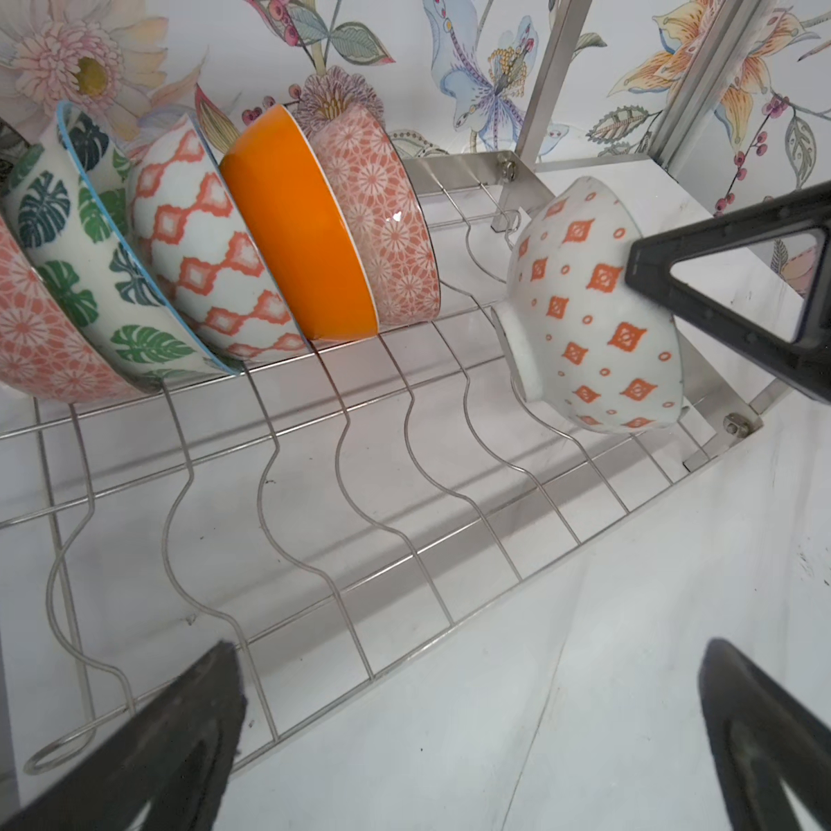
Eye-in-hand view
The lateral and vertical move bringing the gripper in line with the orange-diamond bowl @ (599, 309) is 5 cm to the right and 4 cm up.
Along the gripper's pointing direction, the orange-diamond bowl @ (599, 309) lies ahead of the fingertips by 11 cm.
